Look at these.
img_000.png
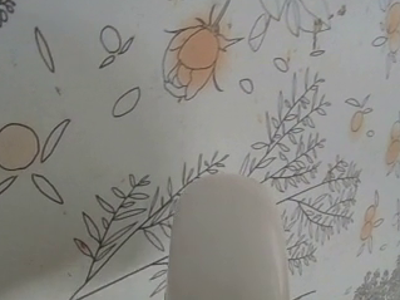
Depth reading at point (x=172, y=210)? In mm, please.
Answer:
126 mm
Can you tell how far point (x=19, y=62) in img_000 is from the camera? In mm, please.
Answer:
89 mm
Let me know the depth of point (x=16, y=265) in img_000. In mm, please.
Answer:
99 mm
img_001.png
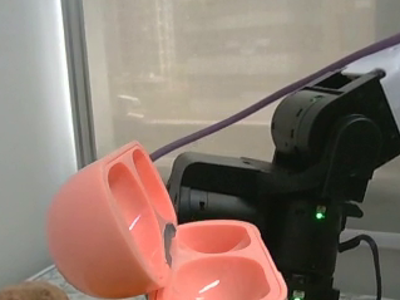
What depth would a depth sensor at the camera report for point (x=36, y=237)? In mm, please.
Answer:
982 mm
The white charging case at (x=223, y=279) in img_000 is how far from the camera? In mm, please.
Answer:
76 mm
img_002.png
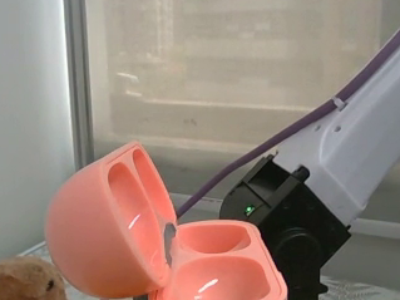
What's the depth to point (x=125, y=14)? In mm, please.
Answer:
966 mm
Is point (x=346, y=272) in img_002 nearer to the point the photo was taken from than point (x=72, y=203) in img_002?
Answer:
No
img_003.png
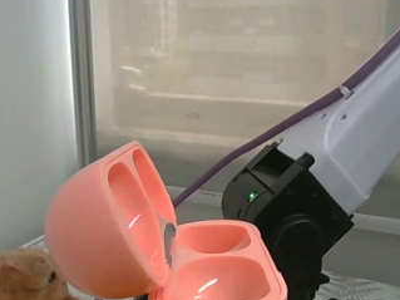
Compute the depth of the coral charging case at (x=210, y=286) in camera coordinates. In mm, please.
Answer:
77 mm
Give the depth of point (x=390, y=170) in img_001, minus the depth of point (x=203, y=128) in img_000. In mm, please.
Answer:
703 mm
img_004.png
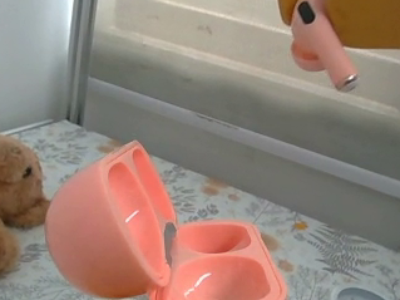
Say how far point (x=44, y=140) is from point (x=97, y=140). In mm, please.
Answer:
89 mm
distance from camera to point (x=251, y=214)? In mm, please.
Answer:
720 mm
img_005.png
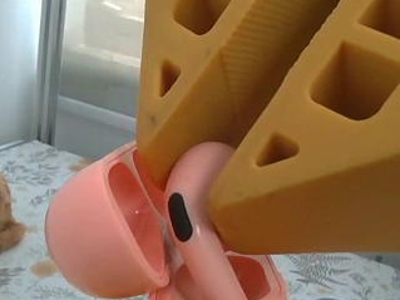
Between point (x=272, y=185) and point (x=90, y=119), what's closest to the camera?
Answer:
Point (x=272, y=185)
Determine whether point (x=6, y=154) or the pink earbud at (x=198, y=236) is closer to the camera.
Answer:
The pink earbud at (x=198, y=236)
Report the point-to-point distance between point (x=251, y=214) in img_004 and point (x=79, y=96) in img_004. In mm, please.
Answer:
438 mm
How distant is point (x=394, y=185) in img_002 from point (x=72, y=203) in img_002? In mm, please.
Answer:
835 mm
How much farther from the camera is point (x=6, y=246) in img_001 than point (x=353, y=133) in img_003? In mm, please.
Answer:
595 mm
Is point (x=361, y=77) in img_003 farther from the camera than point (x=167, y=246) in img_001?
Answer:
Yes
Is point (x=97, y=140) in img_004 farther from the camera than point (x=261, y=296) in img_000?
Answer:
Yes
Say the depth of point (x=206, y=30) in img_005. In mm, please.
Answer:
94 mm
